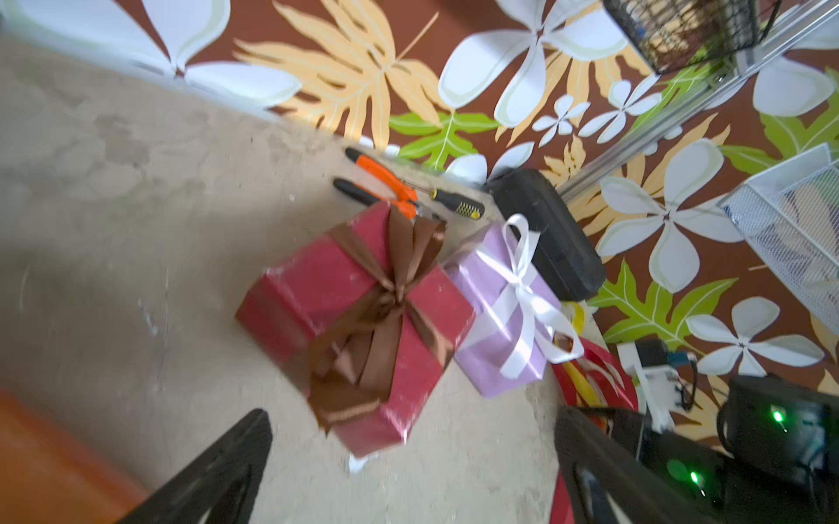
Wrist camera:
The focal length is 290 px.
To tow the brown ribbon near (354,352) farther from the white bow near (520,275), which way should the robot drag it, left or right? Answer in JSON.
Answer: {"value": "left"}
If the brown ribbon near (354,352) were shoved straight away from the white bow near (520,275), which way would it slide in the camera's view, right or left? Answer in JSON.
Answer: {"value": "left"}
